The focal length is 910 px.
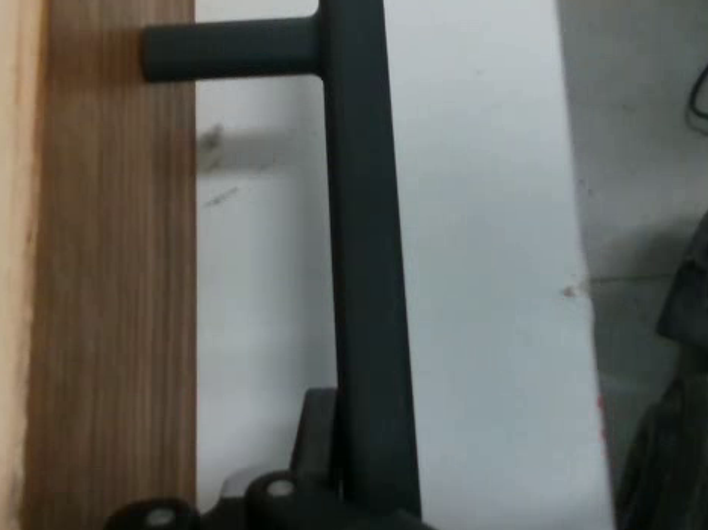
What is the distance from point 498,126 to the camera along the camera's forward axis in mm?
269

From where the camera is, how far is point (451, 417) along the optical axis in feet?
0.79

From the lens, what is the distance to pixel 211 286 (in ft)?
0.85

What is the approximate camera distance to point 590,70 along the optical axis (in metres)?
0.88

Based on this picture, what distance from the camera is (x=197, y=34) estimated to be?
200 mm

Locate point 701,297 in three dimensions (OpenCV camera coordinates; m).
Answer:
(0.252, 0.024, 0.659)

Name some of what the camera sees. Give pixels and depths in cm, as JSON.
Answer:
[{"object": "black bar handle", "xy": [364, 268], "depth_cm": 17.6}]

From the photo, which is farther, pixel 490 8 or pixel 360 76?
pixel 490 8

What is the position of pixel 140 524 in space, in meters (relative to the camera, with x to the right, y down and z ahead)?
(-0.029, 0.035, 0.125)

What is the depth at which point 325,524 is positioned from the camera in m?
0.12

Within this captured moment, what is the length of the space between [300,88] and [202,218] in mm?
50

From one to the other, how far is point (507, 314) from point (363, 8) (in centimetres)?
9.4

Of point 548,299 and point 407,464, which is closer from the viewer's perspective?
point 407,464

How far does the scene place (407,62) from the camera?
0.28 m

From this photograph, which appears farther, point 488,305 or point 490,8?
point 490,8

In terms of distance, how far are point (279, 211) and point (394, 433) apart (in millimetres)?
115

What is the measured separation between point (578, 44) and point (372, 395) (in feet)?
2.60

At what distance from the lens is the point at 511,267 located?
0.25 meters
